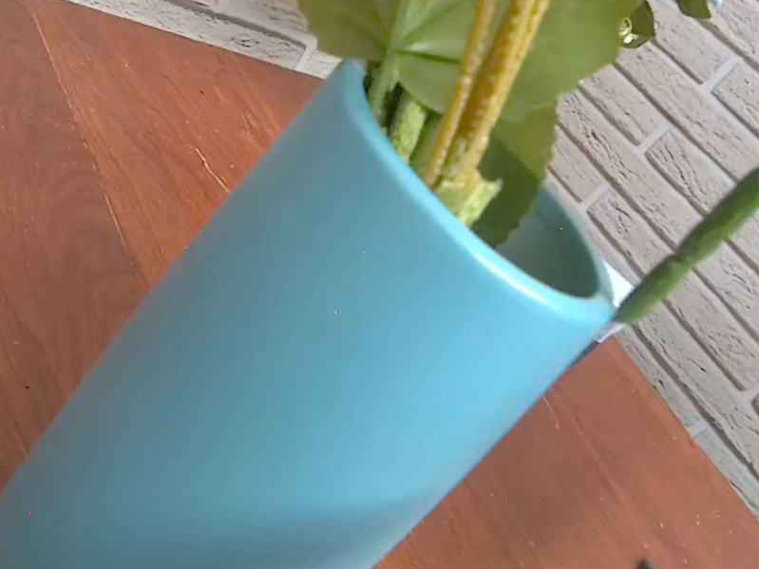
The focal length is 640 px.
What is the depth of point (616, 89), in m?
0.776
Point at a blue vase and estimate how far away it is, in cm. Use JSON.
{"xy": [336, 350], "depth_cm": 11.7}
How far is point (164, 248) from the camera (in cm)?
39.3
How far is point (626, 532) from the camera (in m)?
0.476
